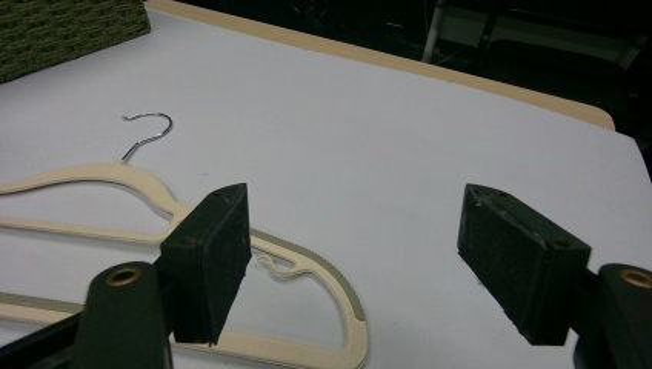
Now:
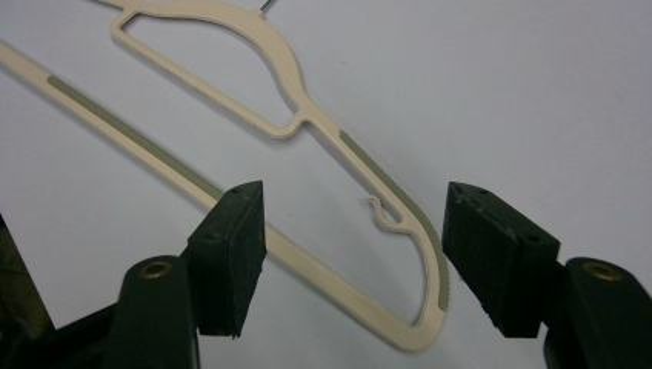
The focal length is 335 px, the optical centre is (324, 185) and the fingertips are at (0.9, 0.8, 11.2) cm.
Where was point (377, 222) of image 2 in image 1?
[274, 275]
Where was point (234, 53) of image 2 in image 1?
[101, 195]
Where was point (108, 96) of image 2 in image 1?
out of view
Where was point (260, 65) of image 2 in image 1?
[129, 197]
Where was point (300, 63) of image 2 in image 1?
[167, 184]
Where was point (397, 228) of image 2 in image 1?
[293, 271]
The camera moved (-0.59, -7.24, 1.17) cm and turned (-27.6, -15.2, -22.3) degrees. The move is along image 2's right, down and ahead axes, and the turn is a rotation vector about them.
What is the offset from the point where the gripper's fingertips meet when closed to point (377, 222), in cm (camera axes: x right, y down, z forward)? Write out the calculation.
Same point in image 1: (274, 275)
Lens distortion: small
Corrected for the turn = (274, 275) rotated by (27.6, 15.2, 22.3) degrees = (365, 105)
Shift in y = 105 - 222 = -117 px
Pixels from centre = 105 - 185 = -80 px
Depth = (focal length · move down - pixels from centre · move ahead) / shift = (335 · (-7.24) - (-80) · 1.17) / (-117) = (-2425.4 - (-93.6)) / (-117) = -2331.8 / (-117) = 19.9 cm
Right of the camera = (x - centre x) · depth / focal length = (377 - 324) · 19.9 / 335 = 3.1 cm
Down from the camera = (y - centre y) · depth / focal length = (222 - 185) · 19.9 / 335 = 2.2 cm
From the fingertips = (right, down, depth) - fingertips = (3.1, 2.2, 19.9) - (0.9, 0.8, 11.2) = (2.2, 1.4, 8.7) cm
Would the fingertips close on that exact spot? no
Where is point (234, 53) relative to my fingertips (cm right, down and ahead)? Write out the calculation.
Same point in image 1: (101, 195)
Lens distortion: small
Corrected for the turn = (101, 195) rotated by (27.6, 15.2, 22.3) degrees = (232, -40)
Shift in y = -40 - 53 = -93 px
Pixels from centre = -40 - 185 = -225 px
Depth = (focal length · move down - pixels from centre · move ahead) / shift = (335 · (-7.24) - (-225) · 1.17) / (-93) = (-2425.4 - (-263.25)) / (-93) = -2162.15 / (-93) = 23.2 cm
Right of the camera = (x - centre x) · depth / focal length = (234 - 324) · 23.2 / 335 = -6.2 cm
Down from the camera = (y - centre y) · depth / focal length = (53 - 185) · 23.2 / 335 = -9.1 cm
From the fingertips = (right, down, depth) - fingertips = (-6.2, -9.1, 23.2) - (0.9, 0.8, 11.2) = (-7.1, -9.9, 12.0) cm
Would the fingertips close on that exact spot? no
